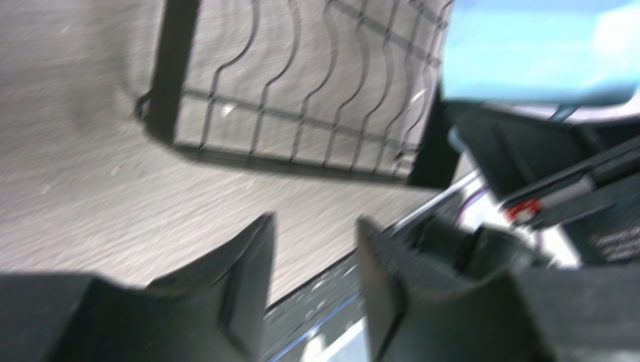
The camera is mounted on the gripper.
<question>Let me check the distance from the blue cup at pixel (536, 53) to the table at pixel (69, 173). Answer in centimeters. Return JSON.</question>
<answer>{"result_cm": 27.8}</answer>
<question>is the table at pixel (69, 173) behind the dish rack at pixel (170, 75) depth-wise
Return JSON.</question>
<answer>{"result": true}</answer>
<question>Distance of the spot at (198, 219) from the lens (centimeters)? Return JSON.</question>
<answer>{"result_cm": 24.2}</answer>
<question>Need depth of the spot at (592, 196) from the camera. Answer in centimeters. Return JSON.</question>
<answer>{"result_cm": 17.9}</answer>
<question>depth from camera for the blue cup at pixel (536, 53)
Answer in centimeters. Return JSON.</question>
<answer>{"result_cm": 18.9}</answer>
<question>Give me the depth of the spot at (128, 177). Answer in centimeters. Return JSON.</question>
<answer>{"result_cm": 20.3}</answer>
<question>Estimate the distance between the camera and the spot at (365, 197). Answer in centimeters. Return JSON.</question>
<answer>{"result_cm": 36.5}</answer>
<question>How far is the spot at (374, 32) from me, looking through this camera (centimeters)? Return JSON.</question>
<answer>{"result_cm": 30.3}</answer>
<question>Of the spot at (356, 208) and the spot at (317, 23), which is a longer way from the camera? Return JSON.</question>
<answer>{"result": "spot at (356, 208)"}</answer>
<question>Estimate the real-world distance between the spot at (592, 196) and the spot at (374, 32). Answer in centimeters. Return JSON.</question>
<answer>{"result_cm": 21.8}</answer>
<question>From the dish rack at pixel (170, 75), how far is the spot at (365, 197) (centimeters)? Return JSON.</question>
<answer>{"result_cm": 25.6}</answer>
